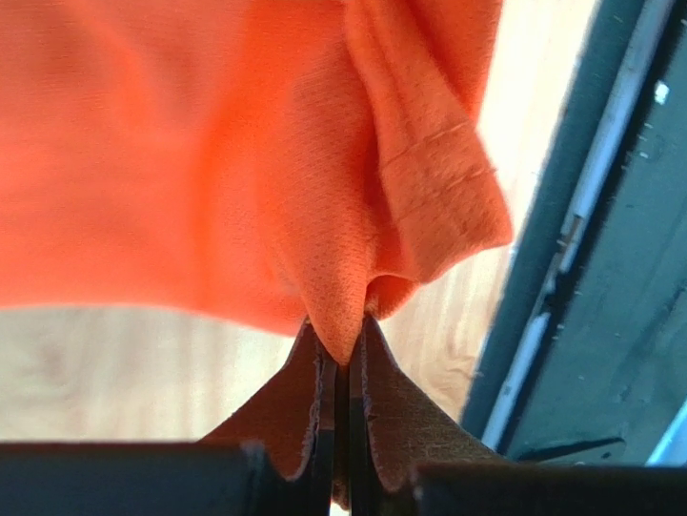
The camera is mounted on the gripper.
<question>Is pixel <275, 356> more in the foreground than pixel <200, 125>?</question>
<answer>no</answer>
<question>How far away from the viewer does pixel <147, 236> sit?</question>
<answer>18.0 centimetres</answer>
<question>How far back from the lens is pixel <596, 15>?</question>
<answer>21.4 centimetres</answer>
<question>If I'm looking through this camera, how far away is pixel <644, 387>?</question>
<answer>33.7 centimetres</answer>
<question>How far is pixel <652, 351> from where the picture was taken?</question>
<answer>31.9 centimetres</answer>
